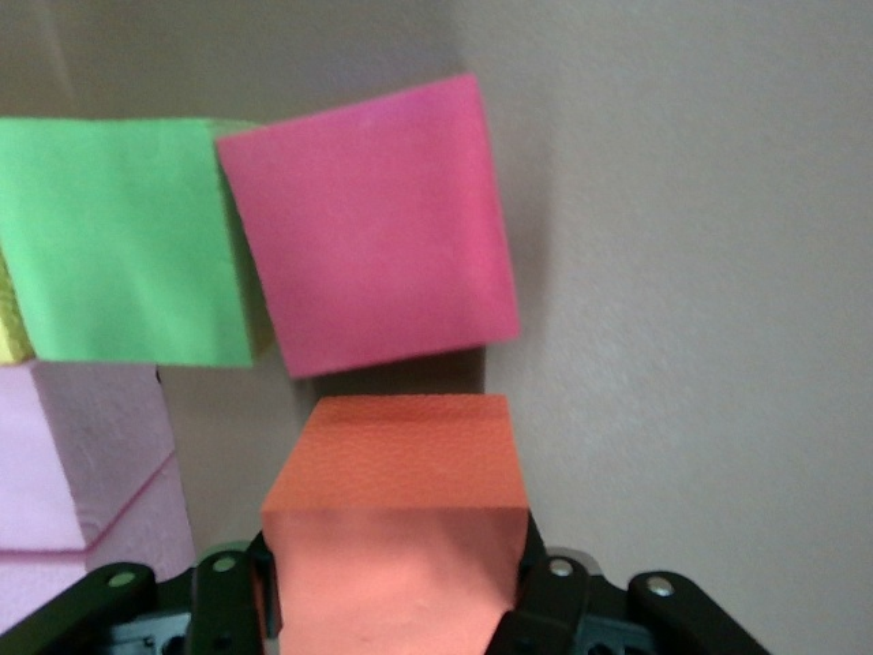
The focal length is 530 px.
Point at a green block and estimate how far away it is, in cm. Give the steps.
Pixel: (126, 249)
Edges: (135, 120), (135, 360)
Size in the image = 360 - 120 = 240 px
Actual size ~ 5.8 cm
Distance = focal length * actual size / size in the image = 530 * 5.8 / 240 = 12.8 cm
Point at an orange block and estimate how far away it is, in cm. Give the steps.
Pixel: (396, 508)
Edges: (263, 524), (525, 524)
Size in the image = 525 - 263 = 262 px
Actual size ~ 5.7 cm
Distance = focal length * actual size / size in the image = 530 * 5.7 / 262 = 11.5 cm
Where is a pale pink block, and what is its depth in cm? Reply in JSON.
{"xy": [86, 433], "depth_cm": 16.3}
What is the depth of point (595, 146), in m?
0.163
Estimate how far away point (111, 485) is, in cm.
17.4
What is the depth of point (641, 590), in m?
0.108
